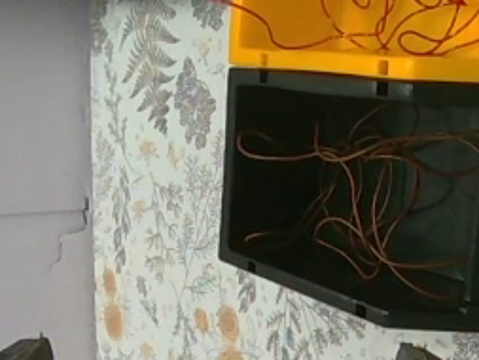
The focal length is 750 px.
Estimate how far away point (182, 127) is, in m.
0.63
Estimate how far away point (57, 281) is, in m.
0.78
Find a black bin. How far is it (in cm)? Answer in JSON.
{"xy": [436, 283], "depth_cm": 41.4}
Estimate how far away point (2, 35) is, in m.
0.70
